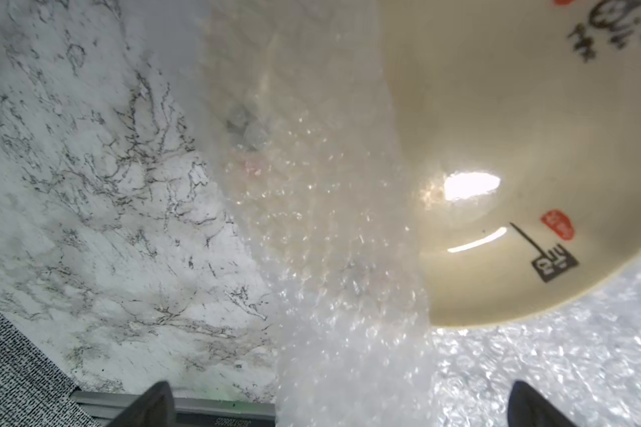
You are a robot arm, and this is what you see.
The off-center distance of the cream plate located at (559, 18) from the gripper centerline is 0.062 m to the right.
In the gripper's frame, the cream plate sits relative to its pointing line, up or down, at 0.091 m up.
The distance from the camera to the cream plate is 0.092 m.
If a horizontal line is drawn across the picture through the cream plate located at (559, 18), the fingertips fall below it.
